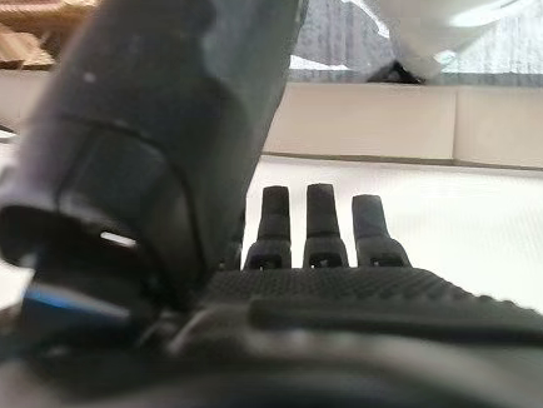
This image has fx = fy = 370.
> Identify whichever of the spot at pixel (421, 252) and the spot at pixel (387, 150) lies farther from the camera.
The spot at pixel (387, 150).
> Determine whether the spot at pixel (479, 157) is positioned at a distance of less than 47 cm from the camera. (yes/no)
Yes.
> Kindly provide the distance between the spot at pixel (479, 157) and the spot at pixel (51, 21).
49.8 cm.
> The spot at pixel (512, 275) or the spot at pixel (51, 21), which one's closer?
The spot at pixel (512, 275).
